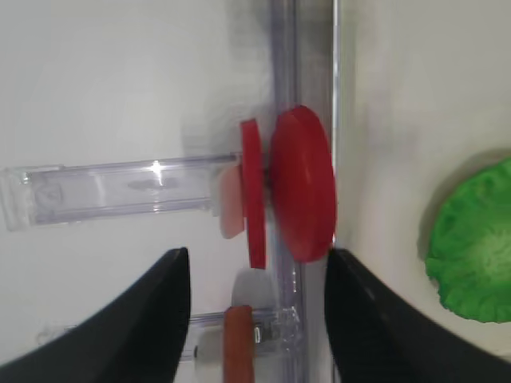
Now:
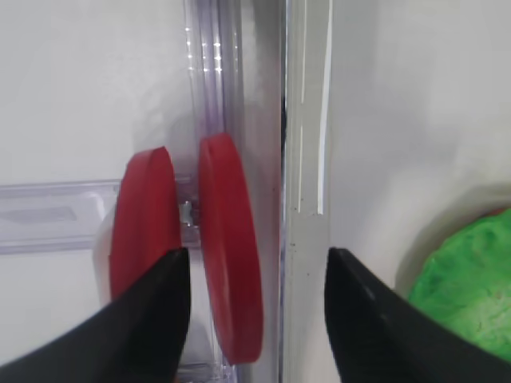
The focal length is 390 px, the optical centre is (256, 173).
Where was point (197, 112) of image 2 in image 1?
[267, 99]
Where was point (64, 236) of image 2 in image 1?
[168, 197]
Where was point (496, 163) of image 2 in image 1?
[488, 132]
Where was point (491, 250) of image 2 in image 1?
[490, 194]
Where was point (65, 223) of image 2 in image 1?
[170, 187]
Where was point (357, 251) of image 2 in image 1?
[387, 206]
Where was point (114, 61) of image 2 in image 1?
[212, 64]
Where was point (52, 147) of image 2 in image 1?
[165, 128]
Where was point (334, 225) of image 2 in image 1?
[369, 185]
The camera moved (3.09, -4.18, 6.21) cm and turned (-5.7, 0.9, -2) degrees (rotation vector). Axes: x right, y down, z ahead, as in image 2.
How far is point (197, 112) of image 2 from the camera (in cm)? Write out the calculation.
Same point in image 1: (267, 99)
Lens distortion: small
With the camera's turn undone = (267, 99) rotated by (5.7, -0.9, 2) degrees = (264, 58)
Disparity in x = 264 - 197 = 67 px
Pixels from centre = 264 - 256 = 8 px
Depth = (focal length · move right - pixels from centre · move ahead) / disparity = (390 · 3.09 - 8 · 6.21) / 67 = (1205.1 - 49.68) / 67 = 1155.42 / 67 = 17.2 cm
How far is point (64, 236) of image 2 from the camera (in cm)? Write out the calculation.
Same point in image 1: (168, 197)
Lens distortion: small
With the camera's turn undone = (168, 197) rotated by (5.7, -0.9, 2) degrees = (161, 155)
Disparity in x = 161 - 64 = 97 px
Pixels from centre = 161 - 256 = -95 px
Depth = (focal length · move right - pixels from centre · move ahead) / disparity = (390 · 3.09 - (-95) · 6.21) / 97 = (1205.1 - (-589.95)) / 97 = 1795.05 / 97 = 18.5 cm
